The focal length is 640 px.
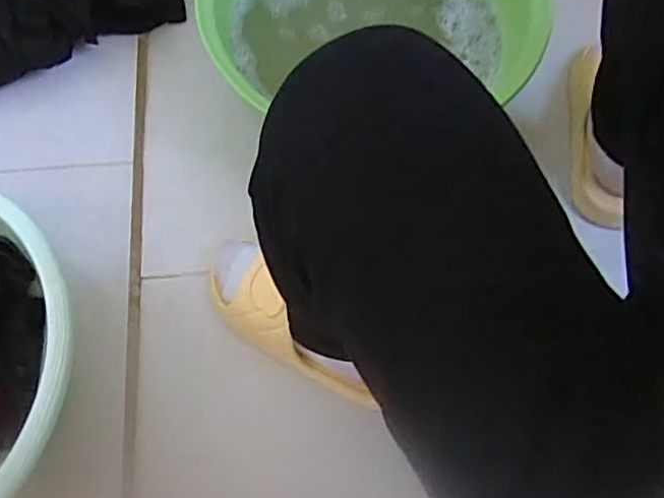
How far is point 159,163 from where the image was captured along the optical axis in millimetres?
760

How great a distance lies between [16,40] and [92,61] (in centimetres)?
9.0

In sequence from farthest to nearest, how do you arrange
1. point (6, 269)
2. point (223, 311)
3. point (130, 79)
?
point (130, 79) → point (223, 311) → point (6, 269)

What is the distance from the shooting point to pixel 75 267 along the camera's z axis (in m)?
0.68

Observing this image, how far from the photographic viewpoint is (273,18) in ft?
2.51

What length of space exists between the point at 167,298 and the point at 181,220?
99 mm

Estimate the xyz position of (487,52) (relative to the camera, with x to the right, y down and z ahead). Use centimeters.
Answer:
(18.3, -23.4, 76.4)

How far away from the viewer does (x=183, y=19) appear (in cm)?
80.8

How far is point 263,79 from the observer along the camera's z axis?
0.76 m

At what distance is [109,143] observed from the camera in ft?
2.42

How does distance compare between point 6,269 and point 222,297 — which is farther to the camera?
point 222,297

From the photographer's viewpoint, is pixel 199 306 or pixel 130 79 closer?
pixel 199 306

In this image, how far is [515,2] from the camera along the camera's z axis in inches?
31.80

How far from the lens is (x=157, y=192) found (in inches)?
29.29

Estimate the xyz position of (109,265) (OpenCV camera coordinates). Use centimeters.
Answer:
(-24.8, 1.9, 69.1)

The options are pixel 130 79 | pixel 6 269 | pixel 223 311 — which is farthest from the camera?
pixel 130 79

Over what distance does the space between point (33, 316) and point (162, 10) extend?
0.42m

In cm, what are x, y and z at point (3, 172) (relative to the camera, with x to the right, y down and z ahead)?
(-39.3, -9.1, 72.2)

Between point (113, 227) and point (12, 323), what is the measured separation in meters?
0.15

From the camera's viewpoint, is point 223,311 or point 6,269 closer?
point 6,269

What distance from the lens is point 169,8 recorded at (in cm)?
79.7

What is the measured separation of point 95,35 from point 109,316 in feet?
1.16

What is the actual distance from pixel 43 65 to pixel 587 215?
67.0 cm
